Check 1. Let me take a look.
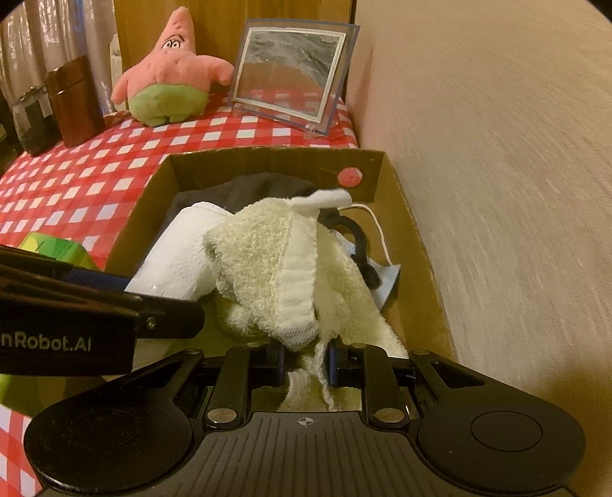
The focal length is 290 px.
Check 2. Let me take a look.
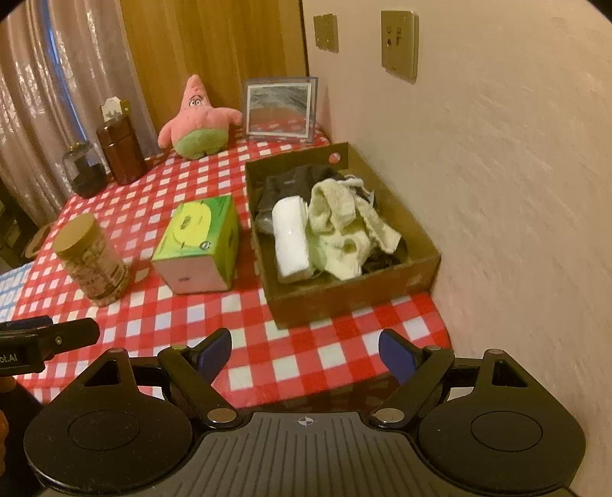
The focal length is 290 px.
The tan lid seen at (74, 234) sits 341 millimeters from the camera.
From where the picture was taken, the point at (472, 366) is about 82 millimeters away.
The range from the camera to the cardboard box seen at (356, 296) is 335 millimeters.
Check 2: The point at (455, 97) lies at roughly 210 millimeters from the camera.
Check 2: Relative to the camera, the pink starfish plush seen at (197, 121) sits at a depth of 643 millimeters.
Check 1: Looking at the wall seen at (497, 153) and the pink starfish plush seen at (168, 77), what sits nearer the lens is the wall.
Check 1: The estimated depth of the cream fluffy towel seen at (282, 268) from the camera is 120 millimeters.
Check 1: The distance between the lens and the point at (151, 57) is 358 millimeters.
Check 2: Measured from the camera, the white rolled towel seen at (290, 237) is 386 millimeters away.
